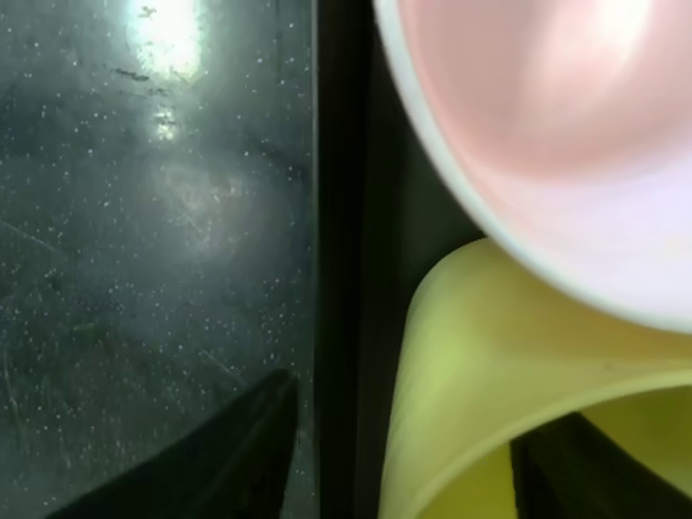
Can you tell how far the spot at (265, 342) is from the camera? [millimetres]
149 millimetres
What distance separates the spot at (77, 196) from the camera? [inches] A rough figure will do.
5 inches
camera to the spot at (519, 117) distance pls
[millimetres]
109 millimetres
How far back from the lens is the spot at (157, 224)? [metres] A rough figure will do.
0.14 metres
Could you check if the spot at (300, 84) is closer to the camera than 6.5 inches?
Yes
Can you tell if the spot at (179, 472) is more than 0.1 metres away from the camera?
No
